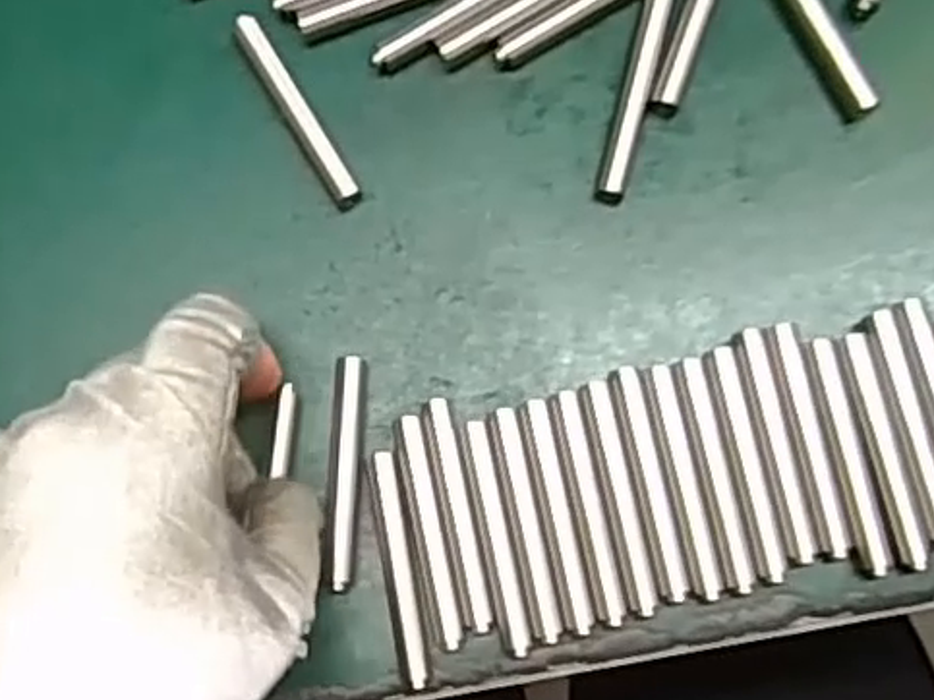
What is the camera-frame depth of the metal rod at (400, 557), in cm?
28.3
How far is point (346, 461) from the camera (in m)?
0.287
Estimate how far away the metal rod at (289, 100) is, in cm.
30.3
